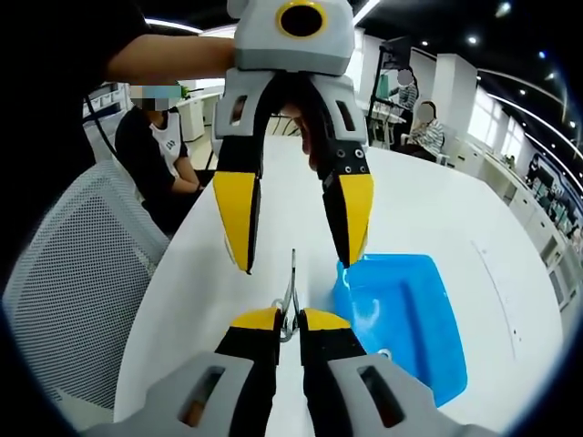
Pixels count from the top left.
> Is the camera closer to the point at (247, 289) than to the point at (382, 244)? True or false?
True
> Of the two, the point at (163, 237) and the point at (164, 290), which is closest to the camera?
The point at (164, 290)
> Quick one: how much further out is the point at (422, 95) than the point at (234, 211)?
260.2 cm
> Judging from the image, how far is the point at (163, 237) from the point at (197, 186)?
55.0 cm
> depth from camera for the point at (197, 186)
72.0 cm
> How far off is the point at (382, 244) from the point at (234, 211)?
24.7 cm
